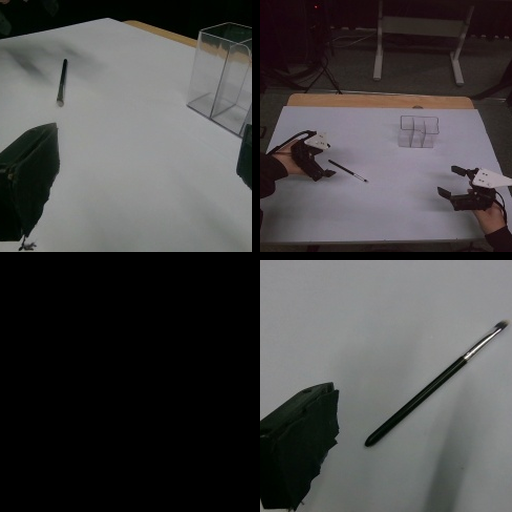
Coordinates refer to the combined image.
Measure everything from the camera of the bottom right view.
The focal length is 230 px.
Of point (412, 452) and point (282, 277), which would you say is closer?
point (412, 452)

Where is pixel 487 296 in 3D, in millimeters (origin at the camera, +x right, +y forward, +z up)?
(93, 199, 83)

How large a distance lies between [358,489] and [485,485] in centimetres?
9.2

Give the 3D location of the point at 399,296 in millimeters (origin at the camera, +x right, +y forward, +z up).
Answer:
(13, 218, 86)

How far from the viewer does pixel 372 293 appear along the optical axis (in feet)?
0.742

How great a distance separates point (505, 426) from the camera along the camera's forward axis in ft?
0.529

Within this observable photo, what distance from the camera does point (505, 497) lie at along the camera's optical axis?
0.483 feet

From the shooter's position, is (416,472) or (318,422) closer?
(318,422)

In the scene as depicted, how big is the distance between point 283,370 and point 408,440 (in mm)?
129

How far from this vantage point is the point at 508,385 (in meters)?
0.170

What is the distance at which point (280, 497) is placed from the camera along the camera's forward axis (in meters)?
0.071

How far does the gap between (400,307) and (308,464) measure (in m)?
0.172

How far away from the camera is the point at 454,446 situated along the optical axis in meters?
0.165

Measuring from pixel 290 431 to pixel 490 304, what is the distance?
0.195 m

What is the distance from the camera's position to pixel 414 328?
20.4cm

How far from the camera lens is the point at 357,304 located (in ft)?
0.740

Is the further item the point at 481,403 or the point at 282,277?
the point at 282,277

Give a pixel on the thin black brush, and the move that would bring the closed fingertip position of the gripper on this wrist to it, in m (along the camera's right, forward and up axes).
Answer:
(434, 382), offset (0.014, 0.070, 0.011)
